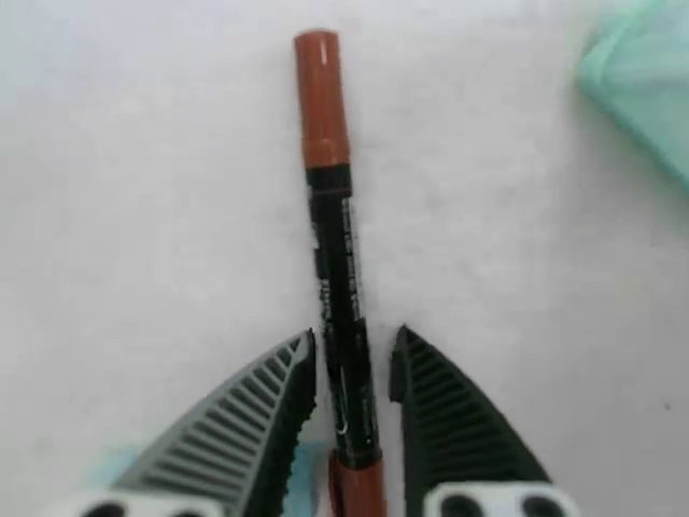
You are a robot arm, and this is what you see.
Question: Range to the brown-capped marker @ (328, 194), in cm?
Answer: About 10.7 centimeters from the camera.

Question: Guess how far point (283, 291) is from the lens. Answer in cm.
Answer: Around 12.6 centimeters.

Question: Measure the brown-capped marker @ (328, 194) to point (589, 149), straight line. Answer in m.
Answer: About 0.060 meters apart.

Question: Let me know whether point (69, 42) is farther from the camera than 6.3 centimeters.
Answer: Yes.

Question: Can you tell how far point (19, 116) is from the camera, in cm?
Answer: The camera is 11.7 centimeters from point (19, 116).

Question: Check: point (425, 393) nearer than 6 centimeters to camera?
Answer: No.

